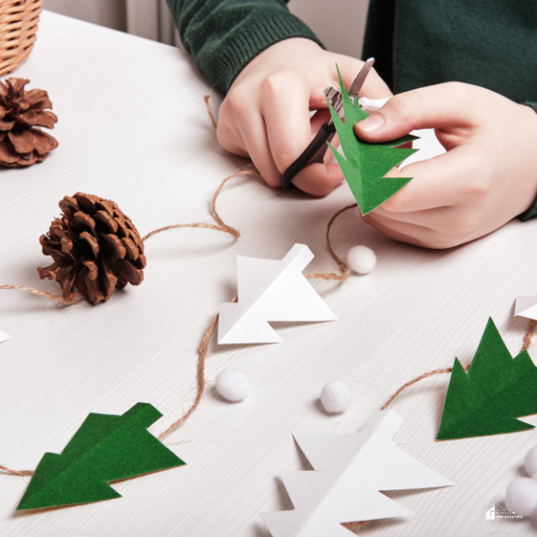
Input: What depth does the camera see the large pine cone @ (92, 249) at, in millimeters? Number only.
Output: 424
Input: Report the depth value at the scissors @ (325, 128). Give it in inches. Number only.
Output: 18.7
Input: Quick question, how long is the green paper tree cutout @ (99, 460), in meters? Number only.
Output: 0.082
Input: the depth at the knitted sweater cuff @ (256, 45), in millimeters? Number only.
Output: 607
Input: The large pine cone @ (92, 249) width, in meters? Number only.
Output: 0.059
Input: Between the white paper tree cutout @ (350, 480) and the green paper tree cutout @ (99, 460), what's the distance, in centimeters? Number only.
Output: 12.1
